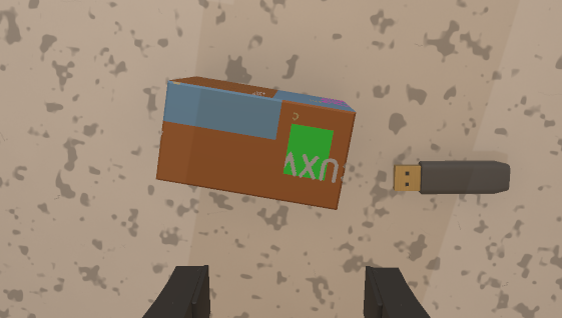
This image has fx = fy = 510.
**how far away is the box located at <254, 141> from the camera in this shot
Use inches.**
7.4

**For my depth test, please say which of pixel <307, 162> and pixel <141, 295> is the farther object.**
pixel <141, 295>

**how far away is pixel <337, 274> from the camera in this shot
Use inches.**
10.1

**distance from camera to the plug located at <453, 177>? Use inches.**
9.2

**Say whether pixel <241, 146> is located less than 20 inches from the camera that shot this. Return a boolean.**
True

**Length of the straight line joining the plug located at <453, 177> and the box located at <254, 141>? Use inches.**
4.0

